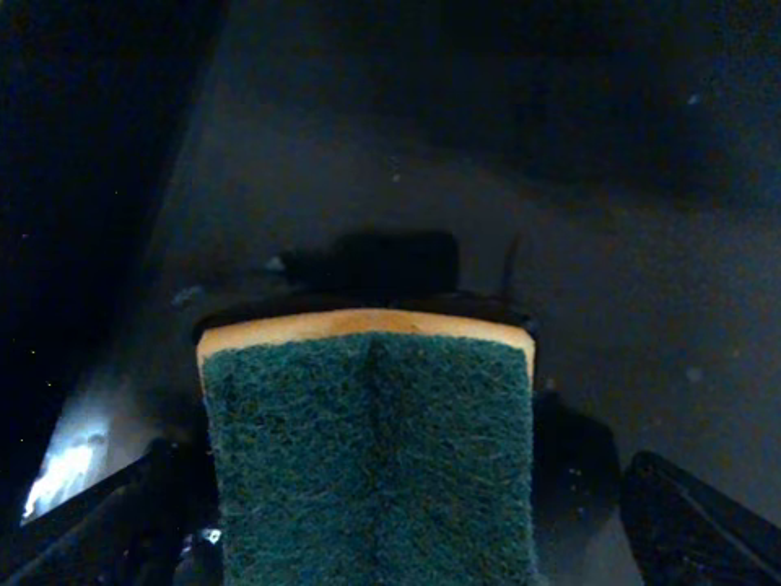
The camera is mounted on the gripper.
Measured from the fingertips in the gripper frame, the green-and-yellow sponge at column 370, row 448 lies 0.5 centimetres to the left, 1.5 centimetres up and 0.6 centimetres back.
